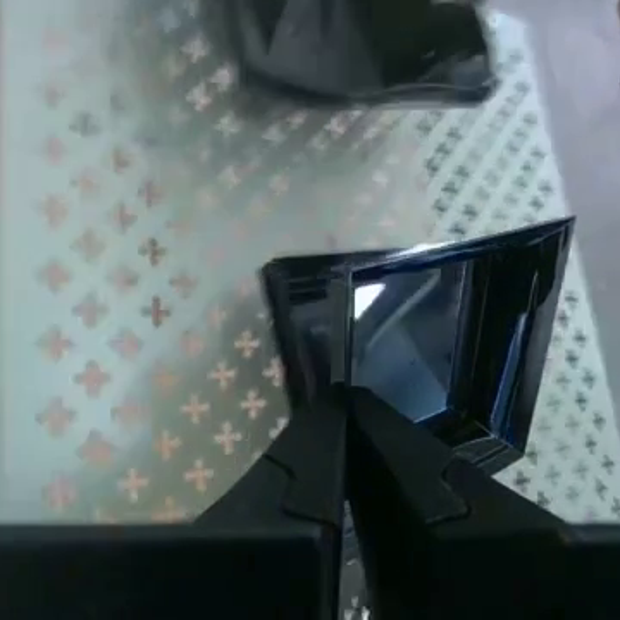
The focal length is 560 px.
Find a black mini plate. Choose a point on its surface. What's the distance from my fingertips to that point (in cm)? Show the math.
Where the fingertips would meet: pixel (344, 409), depth ≈ 10.9 cm
Black mini plate: pixel (417, 324), depth ≈ 12.8 cm
Ahead = object depth − fingertip depth = 12.8 − 10.9 = 1.9 cm
Right of the fingertips ≈ 1.9 cm
Down from the fingertips ≈ -1.6 cm
Total distance = √(ahead² + right² + down²) = √(1.9² + 1.9² + (-1.6)²) = 3.1 cm
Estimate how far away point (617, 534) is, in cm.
3.5
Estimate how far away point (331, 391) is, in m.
0.103
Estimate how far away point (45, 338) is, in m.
0.126
